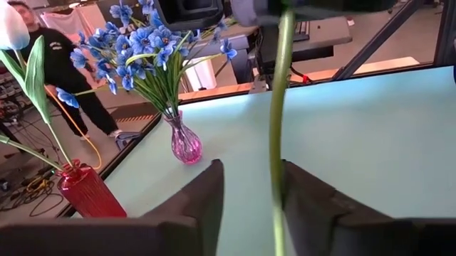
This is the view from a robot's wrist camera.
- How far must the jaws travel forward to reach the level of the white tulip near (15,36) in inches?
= 6.9
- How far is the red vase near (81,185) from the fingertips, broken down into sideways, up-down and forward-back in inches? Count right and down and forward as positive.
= -9.0, 5.3, 7.4
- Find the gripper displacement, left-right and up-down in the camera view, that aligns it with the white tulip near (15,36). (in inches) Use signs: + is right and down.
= -9.8, -2.6
